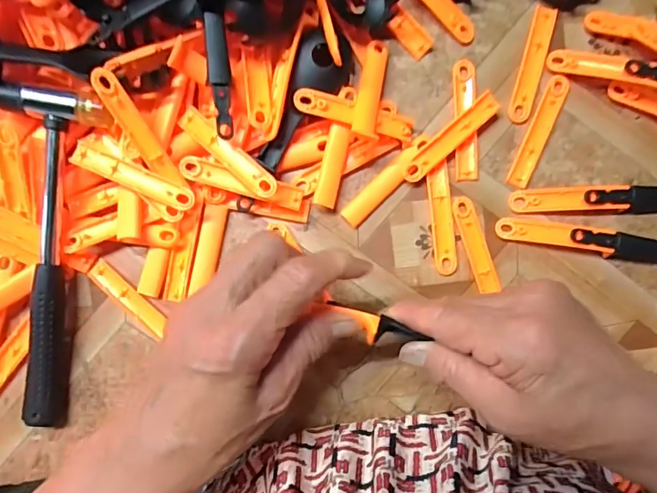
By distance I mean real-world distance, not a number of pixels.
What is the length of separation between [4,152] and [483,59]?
0.987 feet

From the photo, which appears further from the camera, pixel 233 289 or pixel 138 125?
pixel 138 125

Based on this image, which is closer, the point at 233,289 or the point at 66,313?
the point at 233,289

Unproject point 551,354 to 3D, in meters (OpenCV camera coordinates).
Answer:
(0.092, 0.044, 0.177)

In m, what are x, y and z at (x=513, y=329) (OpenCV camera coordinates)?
(0.080, 0.036, 0.186)

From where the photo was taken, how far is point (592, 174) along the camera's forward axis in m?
0.300

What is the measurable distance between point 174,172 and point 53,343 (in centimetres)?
13.3

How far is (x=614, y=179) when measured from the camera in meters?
0.297

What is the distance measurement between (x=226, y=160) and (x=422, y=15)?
16.0 centimetres

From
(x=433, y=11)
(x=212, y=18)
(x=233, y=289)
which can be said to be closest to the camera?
(x=233, y=289)

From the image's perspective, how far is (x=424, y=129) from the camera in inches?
12.10

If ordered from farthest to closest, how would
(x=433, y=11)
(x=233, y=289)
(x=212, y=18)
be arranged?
(x=433, y=11)
(x=212, y=18)
(x=233, y=289)

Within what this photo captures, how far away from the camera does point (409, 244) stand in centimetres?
30.3

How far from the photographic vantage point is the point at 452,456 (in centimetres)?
22.4

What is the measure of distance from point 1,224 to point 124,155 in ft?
0.278

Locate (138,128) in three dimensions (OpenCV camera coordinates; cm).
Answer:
(-10.9, -6.7, 28.2)

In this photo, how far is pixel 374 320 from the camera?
0.237 meters

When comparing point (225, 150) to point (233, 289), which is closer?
point (233, 289)

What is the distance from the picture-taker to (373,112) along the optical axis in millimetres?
291

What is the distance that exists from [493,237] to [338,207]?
0.106m

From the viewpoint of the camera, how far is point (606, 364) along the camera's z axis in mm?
187

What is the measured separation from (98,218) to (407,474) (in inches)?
9.62

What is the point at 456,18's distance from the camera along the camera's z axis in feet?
0.990
